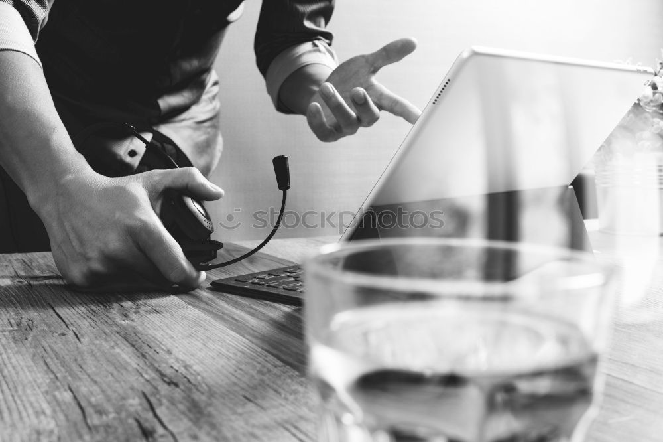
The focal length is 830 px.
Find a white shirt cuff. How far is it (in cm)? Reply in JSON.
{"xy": [295, 64], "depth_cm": 124.9}
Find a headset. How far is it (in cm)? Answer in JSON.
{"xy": [184, 206], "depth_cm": 74.8}
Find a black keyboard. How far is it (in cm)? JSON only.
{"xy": [267, 285], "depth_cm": 68.0}
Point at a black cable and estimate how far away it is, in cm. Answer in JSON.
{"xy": [254, 250], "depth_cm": 82.1}
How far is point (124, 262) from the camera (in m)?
0.693
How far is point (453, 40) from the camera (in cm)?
179.5
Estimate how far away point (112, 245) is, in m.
0.688
